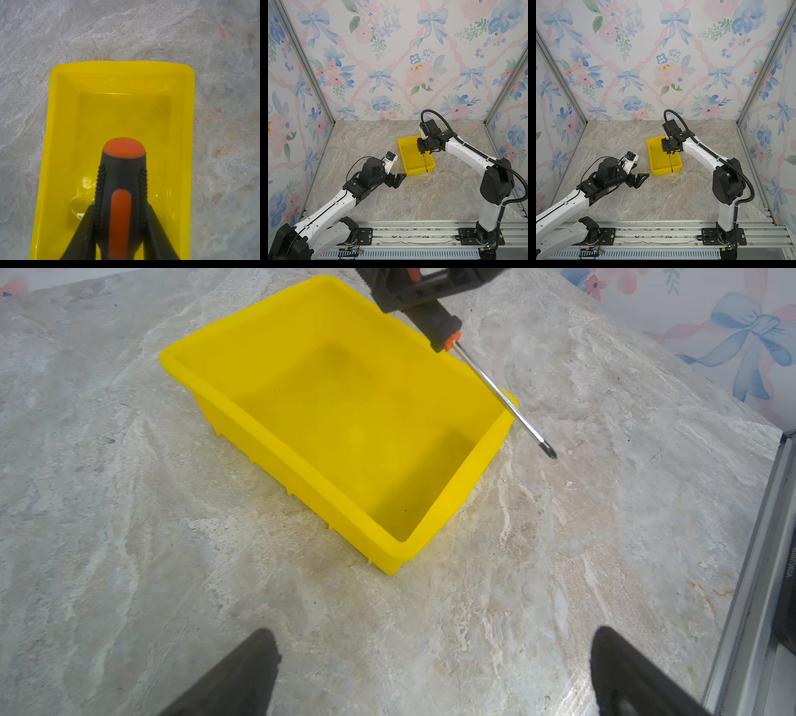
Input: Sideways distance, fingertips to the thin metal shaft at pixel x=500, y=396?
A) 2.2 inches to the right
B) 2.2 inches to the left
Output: A
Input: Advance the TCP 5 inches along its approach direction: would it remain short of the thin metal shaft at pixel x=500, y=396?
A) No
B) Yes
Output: B
